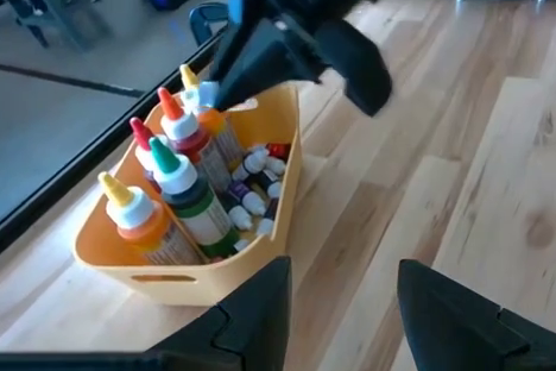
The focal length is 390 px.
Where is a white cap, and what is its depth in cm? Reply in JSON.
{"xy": [130, 215], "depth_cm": 25.8}
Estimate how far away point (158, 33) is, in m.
2.999
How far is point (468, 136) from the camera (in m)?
0.377
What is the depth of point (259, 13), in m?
0.273
